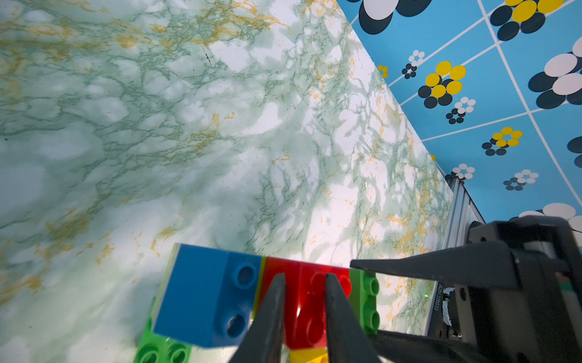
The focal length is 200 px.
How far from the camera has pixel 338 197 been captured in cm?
29.3

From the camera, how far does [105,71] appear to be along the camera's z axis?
17.9cm

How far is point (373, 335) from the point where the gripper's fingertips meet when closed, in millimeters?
63

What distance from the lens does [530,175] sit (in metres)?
0.453

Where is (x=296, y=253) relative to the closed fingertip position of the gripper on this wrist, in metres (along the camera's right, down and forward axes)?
(-0.004, 0.039, 0.142)

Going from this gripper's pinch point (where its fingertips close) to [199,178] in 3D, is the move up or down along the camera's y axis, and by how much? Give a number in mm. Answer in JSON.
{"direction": "up", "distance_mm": 43}

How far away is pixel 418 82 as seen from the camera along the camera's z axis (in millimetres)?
471

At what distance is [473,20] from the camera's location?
373 mm

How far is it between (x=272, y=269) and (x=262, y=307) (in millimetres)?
29

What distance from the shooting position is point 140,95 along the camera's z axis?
18.9cm

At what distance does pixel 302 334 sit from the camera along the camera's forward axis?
3.41 inches

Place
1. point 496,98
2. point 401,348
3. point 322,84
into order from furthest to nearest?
point 496,98, point 322,84, point 401,348

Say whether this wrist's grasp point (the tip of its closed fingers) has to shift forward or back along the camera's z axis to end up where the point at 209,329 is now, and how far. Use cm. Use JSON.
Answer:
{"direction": "back", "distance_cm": 1.8}

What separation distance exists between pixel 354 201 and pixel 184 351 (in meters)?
0.247

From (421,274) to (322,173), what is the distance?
186 millimetres

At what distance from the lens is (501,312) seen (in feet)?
0.345

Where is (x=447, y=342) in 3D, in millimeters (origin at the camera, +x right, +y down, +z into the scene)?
(92, 101, 127)

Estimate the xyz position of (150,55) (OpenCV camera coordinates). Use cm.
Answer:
(-14.9, -10.7, 20.2)

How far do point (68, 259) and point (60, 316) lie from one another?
1.31 inches

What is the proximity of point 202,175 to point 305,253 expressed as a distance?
0.142 meters

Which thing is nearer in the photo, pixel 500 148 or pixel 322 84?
pixel 322 84

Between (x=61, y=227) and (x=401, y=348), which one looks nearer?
(x=401, y=348)

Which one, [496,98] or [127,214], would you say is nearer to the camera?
[127,214]

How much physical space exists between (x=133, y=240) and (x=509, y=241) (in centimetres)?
25.7

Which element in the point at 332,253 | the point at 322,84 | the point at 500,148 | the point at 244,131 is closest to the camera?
the point at 244,131

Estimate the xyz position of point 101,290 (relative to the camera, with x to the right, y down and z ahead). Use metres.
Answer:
(-0.144, 0.081, 0.147)

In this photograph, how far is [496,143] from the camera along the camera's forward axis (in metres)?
0.454
